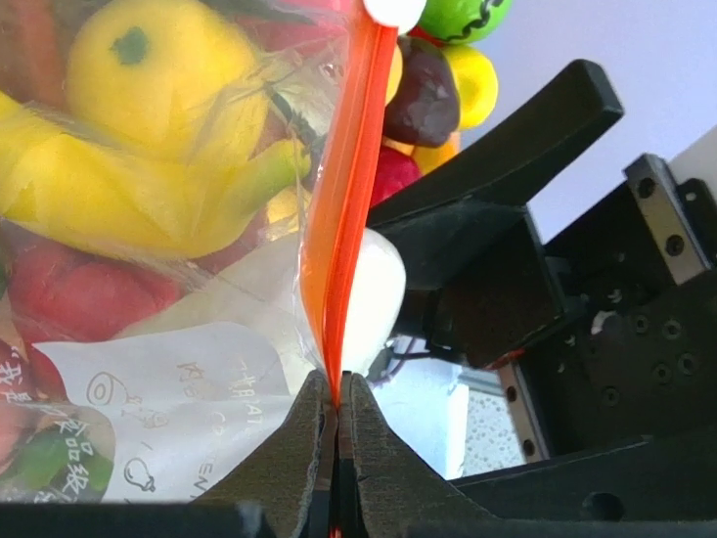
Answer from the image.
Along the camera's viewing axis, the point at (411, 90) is 478 millimetres out.
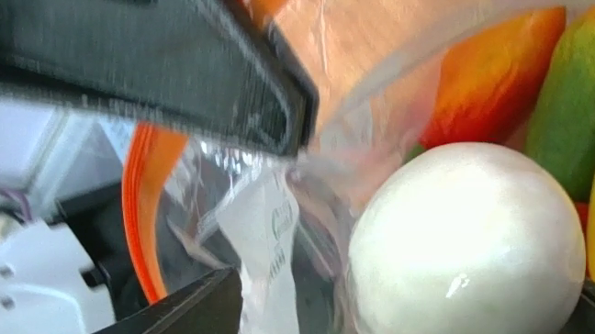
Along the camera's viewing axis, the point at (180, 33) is 117 millimetres out.
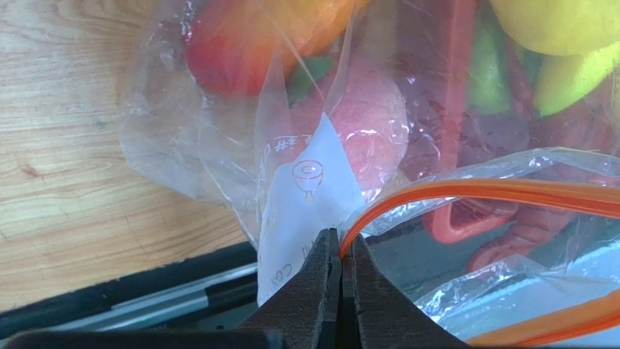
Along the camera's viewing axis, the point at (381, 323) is 78 millimetres out.
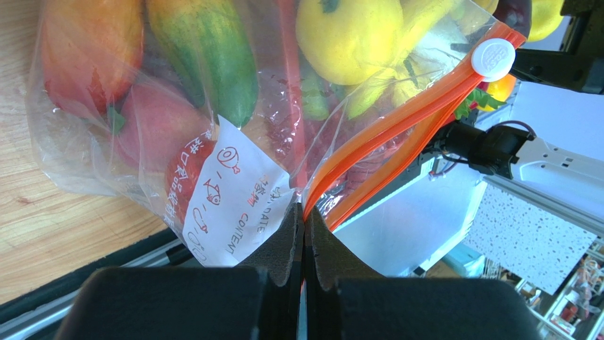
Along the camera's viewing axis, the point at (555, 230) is 2096 millimetres out.
